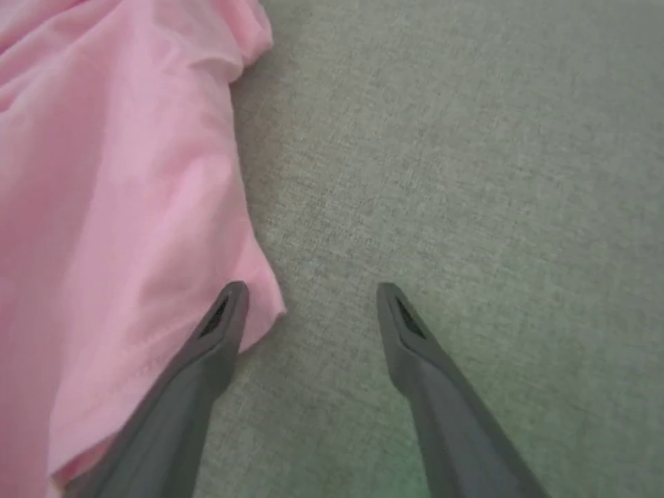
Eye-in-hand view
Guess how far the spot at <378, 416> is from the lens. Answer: ~9.8 cm
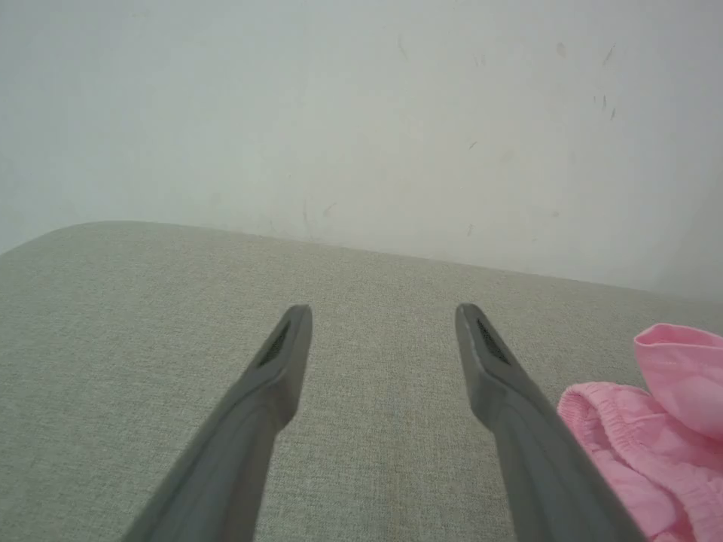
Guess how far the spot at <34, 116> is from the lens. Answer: ~58.1 cm
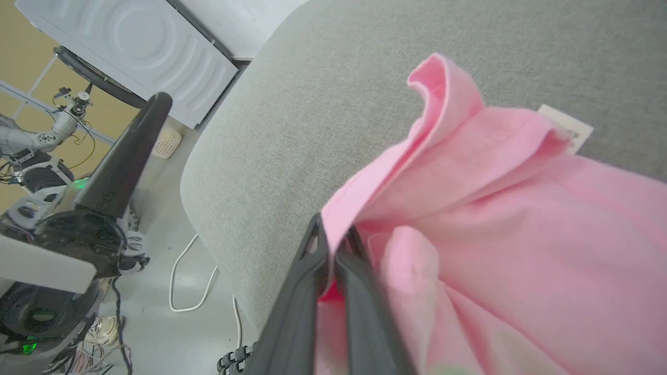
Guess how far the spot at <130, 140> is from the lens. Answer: ~16.3 cm
